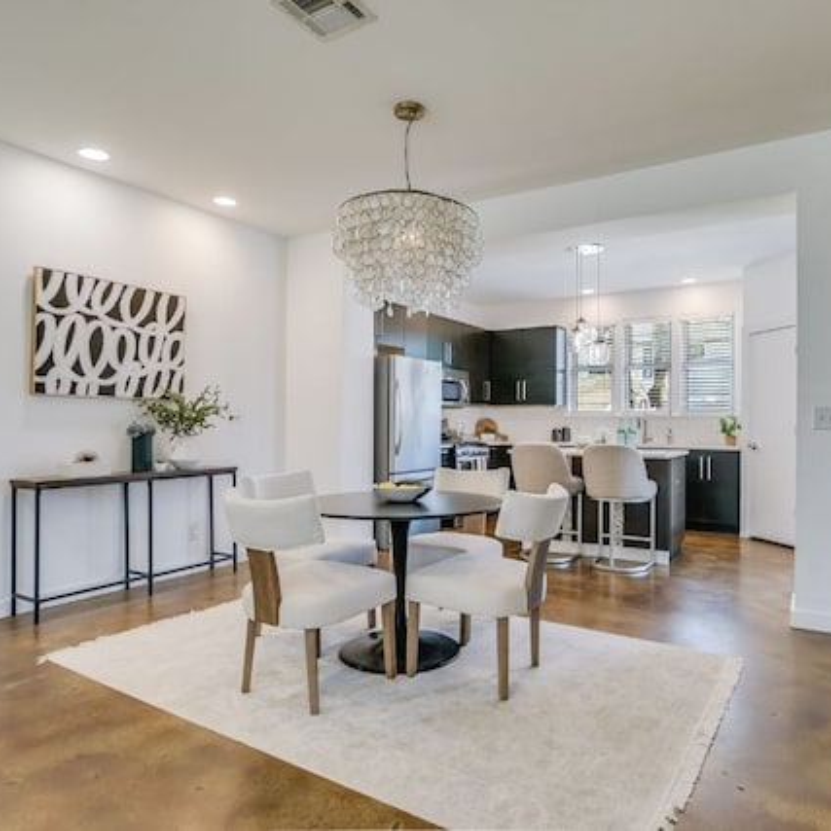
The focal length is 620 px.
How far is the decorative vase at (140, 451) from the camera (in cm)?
412.9
